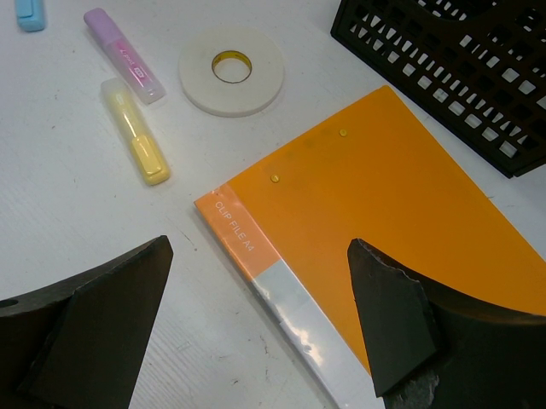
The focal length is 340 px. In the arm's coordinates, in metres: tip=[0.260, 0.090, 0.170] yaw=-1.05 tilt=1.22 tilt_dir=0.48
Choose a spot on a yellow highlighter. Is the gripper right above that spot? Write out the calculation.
Yellow highlighter: pixel (137, 145)
Where the gripper would land: (246, 283)
Gap right in the image ≈ -0.105 m
Gap up in the image ≈ 0.121 m
Image right, in the arm's axes = (cos(yaw), sin(yaw)) = (cos(-1.05), sin(-1.05)) = (0.498, -0.867)
Image up, in the arm's axes = (-sin(yaw), cos(yaw)) = (0.867, 0.498)
Move = gap right · image right + gap up · image up = -0.105 · (0.498, -0.867) + 0.121 · (0.867, 0.498) = (0.053, 0.151) m
Goal = tip + move = (0.260, 0.090) + (0.053, 0.151) = (0.313, 0.241) m
Length of the move = √(0.053² + 0.151²) = 0.160 m
Lined up (within 0.02 m)? 0.160 ≥ 0.02, so no
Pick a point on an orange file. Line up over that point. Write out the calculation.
Orange file: pixel (384, 221)
Where the gripper would land: (246, 283)
Gap right in the image ≈ 0.127 m
Gap up in the image ≈ 0.059 m
Image right, in the arm's axes = (cos(yaw), sin(yaw)) = (cos(-1.05), sin(-1.05)) = (0.498, -0.867)
Image up, in the arm's axes = (-sin(yaw), cos(yaw)) = (0.867, 0.498)
Move = gap right · image right + gap up · image up = 0.127 · (0.498, -0.867) + 0.059 · (0.867, 0.498) = (0.114, -0.081) m
Goal = tip + move = (0.260, 0.090) + (0.114, -0.081) = (0.374, 0.009) m
Length of the move = √(0.114² + (-0.081)²) = 0.140 m
Already lined up (within 0.02 m)? 0.140 ≥ 0.02, so no
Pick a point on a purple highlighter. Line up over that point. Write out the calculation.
Purple highlighter: pixel (124, 55)
Where the gripper would land: (246, 283)
Gap right in the image ≈ -0.131 m
Gap up in the image ≈ 0.219 m
Image right, in the arm's axes = (cos(yaw), sin(yaw)) = (cos(-1.05), sin(-1.05)) = (0.498, -0.867)
Image up, in the arm's axes = (-sin(yaw), cos(yaw)) = (0.867, 0.498)
Move = gap right · image right + gap up · image up = -0.131 · (0.498, -0.867) + 0.219 · (0.867, 0.498) = (0.125, 0.223) m
Goal = tip + move = (0.260, 0.090) + (0.125, 0.223) = (0.385, 0.313) m
Length of the move = √(0.125² + 0.223²) = 0.256 m
Already lined up (within 0.02 m)? 0.256 ≥ 0.02, so no
